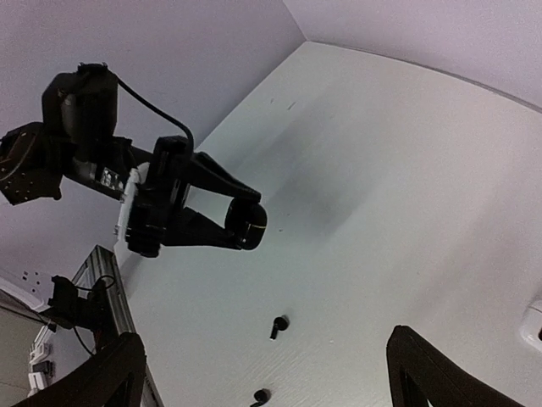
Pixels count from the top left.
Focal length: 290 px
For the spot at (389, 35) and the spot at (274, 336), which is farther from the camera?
spot at (389, 35)
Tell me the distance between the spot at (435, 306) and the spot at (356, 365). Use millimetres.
107
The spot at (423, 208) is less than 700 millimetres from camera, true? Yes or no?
yes
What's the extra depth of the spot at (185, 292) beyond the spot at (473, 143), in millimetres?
147
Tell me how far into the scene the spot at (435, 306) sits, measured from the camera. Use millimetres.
260
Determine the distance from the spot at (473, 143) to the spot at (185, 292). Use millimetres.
492
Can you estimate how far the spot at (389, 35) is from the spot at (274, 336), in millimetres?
532
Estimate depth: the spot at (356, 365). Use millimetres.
275
